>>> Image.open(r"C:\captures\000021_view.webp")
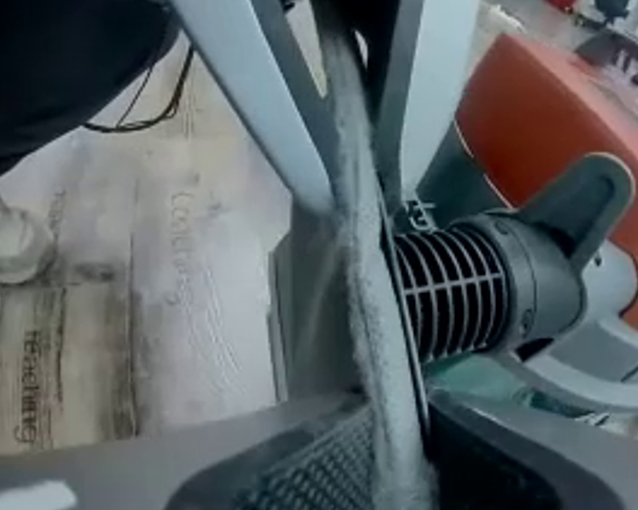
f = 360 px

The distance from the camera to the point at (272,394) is 47.1 centimeters.
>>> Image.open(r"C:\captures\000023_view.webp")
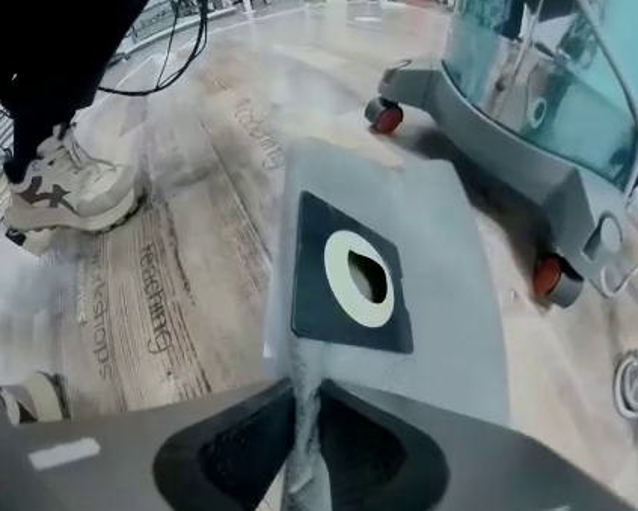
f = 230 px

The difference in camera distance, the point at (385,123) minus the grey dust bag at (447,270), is 11.2 centimeters.
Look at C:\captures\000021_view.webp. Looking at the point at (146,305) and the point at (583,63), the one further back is the point at (146,305).
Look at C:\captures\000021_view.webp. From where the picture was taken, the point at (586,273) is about 13.0 centimeters away.
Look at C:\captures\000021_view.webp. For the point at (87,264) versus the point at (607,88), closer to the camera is the point at (607,88).
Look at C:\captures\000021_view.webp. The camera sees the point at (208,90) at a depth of 81.2 centimeters.
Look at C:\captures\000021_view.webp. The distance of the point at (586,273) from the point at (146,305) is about 52.4 centimeters.
